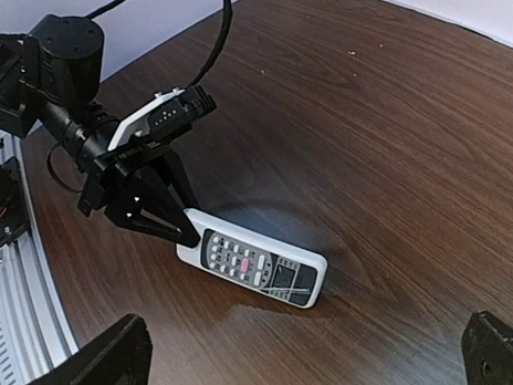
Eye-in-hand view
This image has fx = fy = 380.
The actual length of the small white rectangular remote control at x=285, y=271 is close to 11 cm.
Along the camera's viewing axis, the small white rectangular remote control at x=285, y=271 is 29 cm out.
